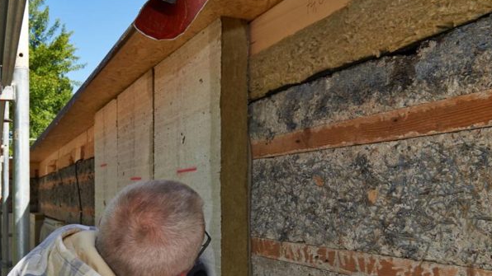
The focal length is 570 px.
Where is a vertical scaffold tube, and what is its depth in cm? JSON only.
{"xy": [21, 146], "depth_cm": 231.9}
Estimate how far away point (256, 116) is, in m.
1.797
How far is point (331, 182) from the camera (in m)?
1.474
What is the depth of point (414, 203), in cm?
124.9
